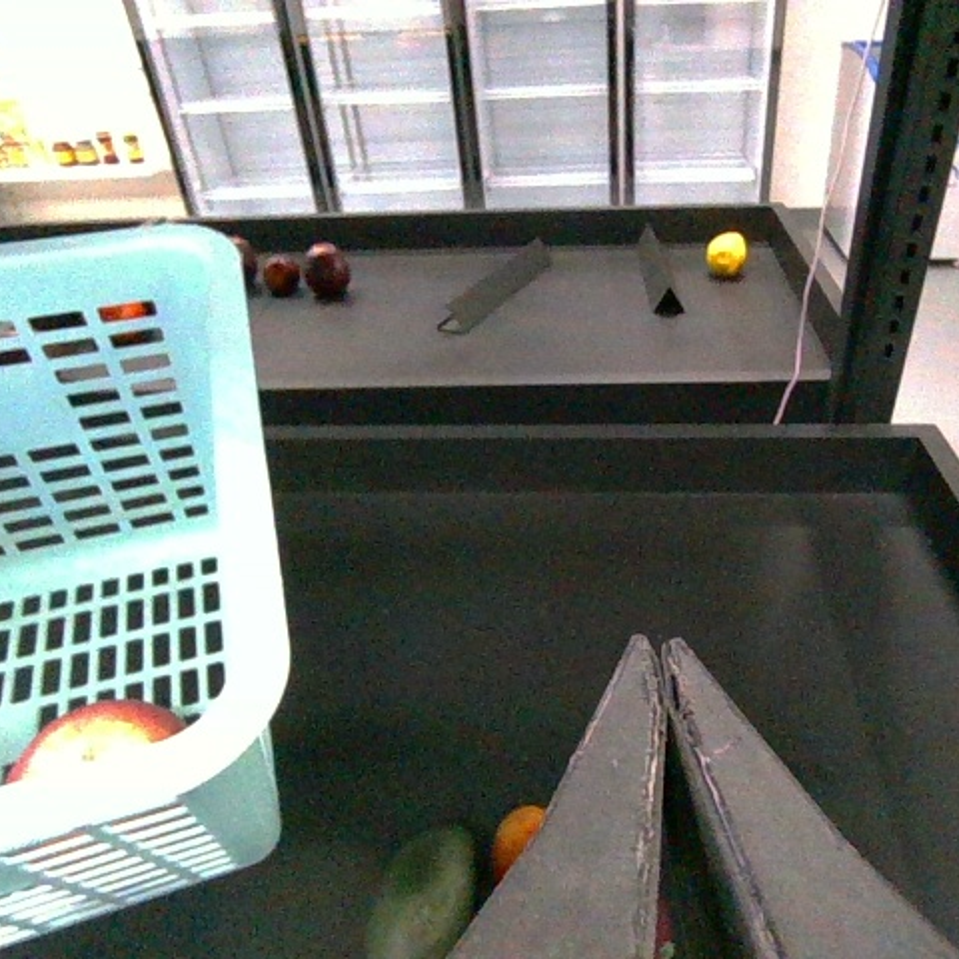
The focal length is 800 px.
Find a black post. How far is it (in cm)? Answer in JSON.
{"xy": [932, 50], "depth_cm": 62.4}
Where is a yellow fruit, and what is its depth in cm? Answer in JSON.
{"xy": [726, 250], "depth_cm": 132.1}
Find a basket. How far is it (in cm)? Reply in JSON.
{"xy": [118, 568], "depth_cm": 43.6}
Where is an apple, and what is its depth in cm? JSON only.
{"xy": [108, 728], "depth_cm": 32.4}
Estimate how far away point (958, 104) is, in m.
0.646
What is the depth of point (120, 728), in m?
0.325
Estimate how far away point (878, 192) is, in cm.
71.1
